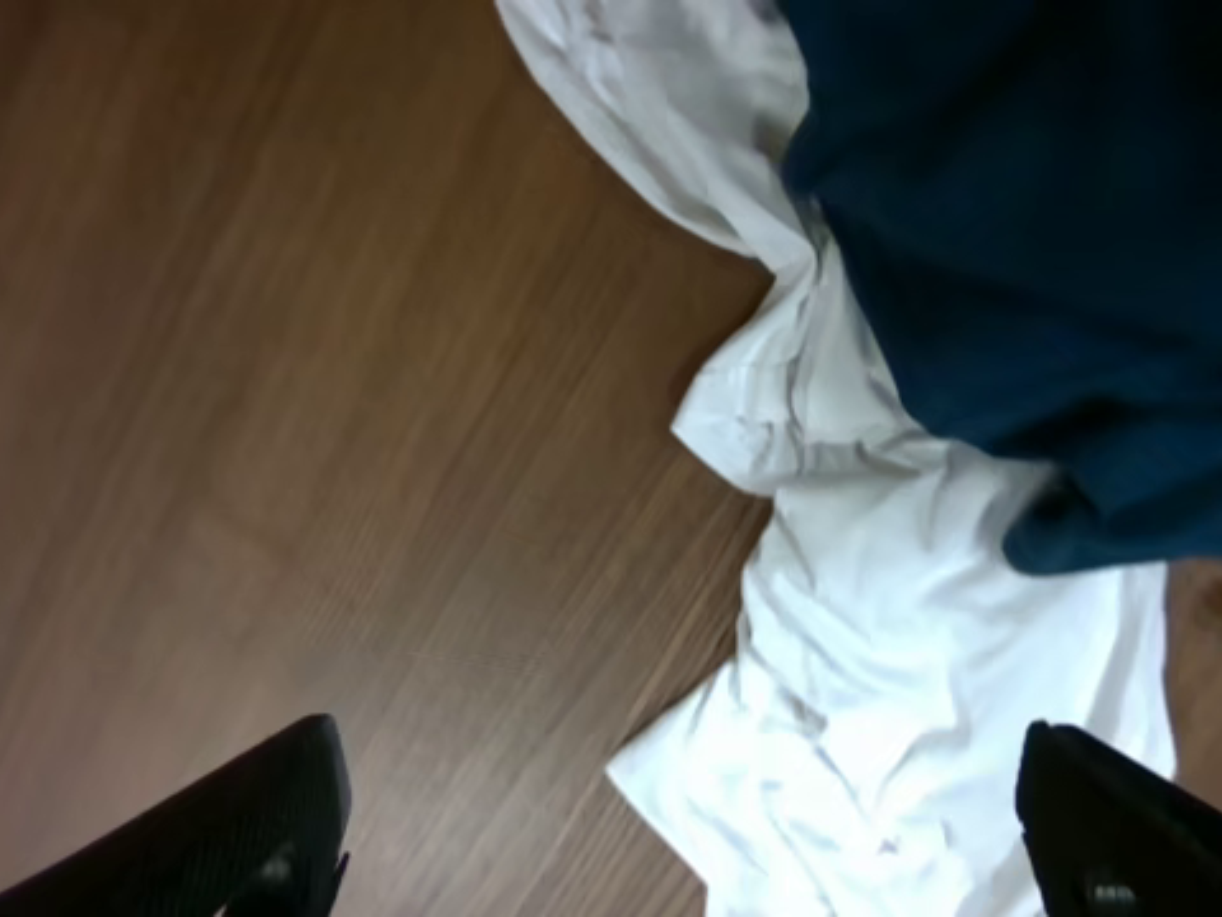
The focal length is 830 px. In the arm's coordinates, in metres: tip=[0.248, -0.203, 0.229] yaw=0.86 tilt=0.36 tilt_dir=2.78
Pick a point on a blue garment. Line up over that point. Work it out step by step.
Blue garment: at (1169, 199)
Spot straight below the gripper: (777, 500)
Gap right in the picture ≈ 0.119 m
Gap up in the picture ≈ 0.098 m
Picture right, in the arm's axes = (cos(yaw), sin(yaw)) = (cos(0.86), sin(0.86)) = (0.652, 0.758)
Picture up, in the arm's axes = (-sin(yaw), cos(yaw)) = (-0.758, 0.652)
Move = gap right * picture right + gap up * picture up = 0.119 * (0.652, 0.758) + 0.098 * (-0.758, 0.652) = (0.003, 0.154) m
Goal = tip + move = (0.248, -0.203) + (0.003, 0.154) = (0.251, -0.049) m
Distance to move = sqrt(0.003^2 + 0.154^2) = 0.154 m
Lined up before the move (within 0.02 m)? 0.154 >= 0.02, so no
